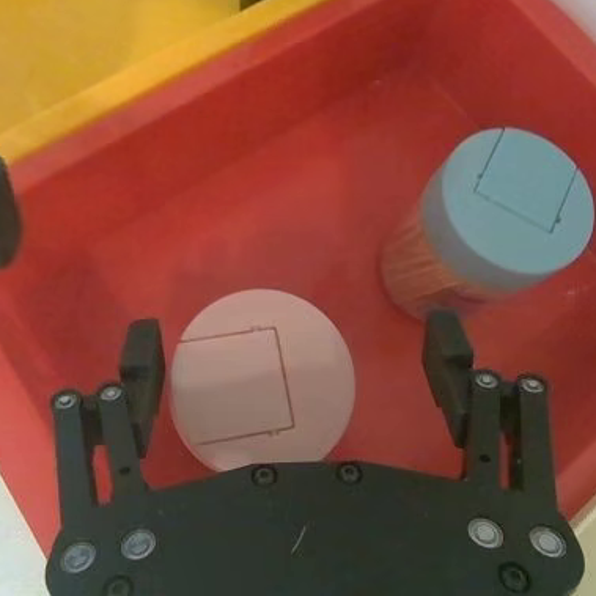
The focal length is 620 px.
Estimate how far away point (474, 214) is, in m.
0.186
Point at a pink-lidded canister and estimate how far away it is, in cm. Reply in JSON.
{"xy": [263, 384], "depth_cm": 16.1}
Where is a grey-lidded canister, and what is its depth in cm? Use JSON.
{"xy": [502, 211], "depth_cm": 18.6}
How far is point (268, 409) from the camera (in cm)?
15.9
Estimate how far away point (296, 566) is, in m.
0.096
